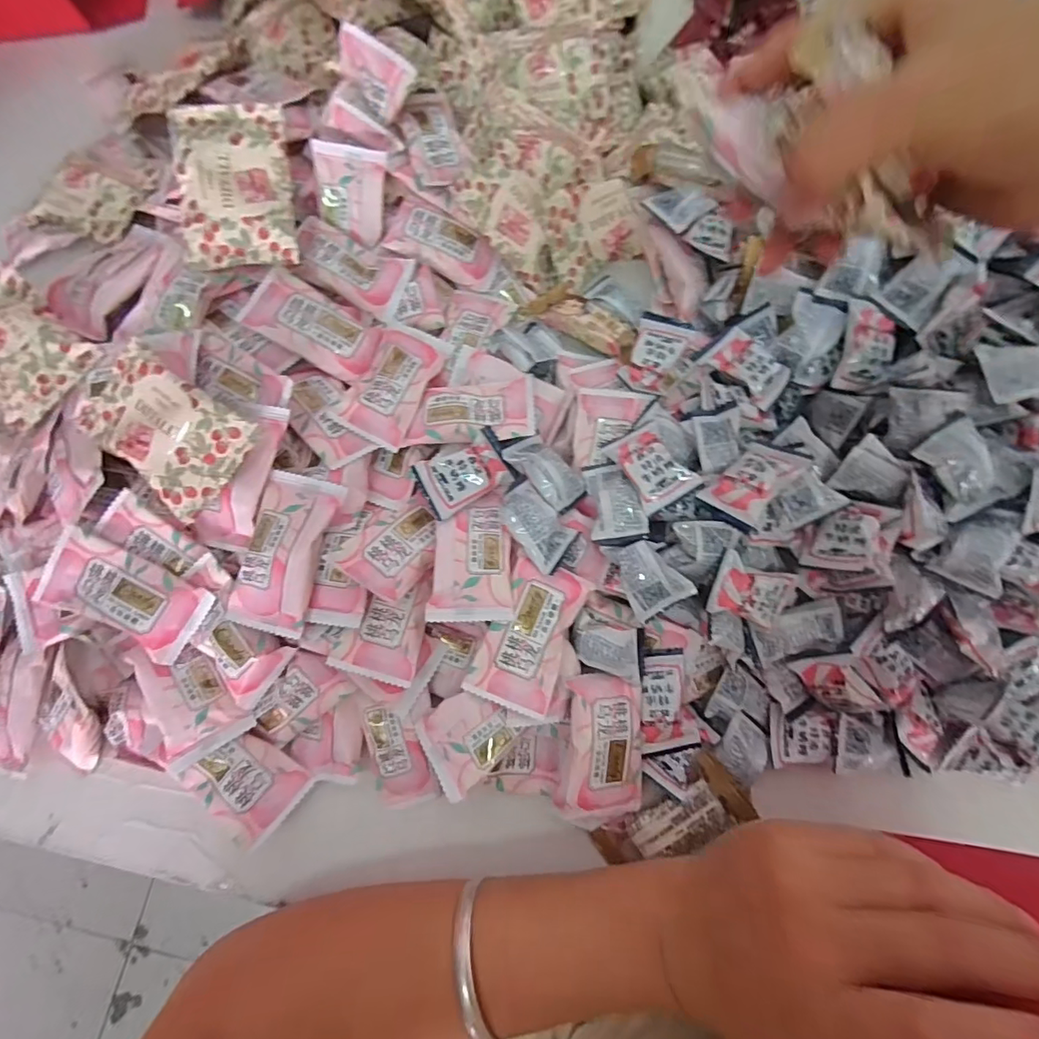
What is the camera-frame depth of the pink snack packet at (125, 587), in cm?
25.1
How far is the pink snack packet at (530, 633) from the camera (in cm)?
24.4
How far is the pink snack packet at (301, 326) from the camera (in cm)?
28.7
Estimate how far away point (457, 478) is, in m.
0.254
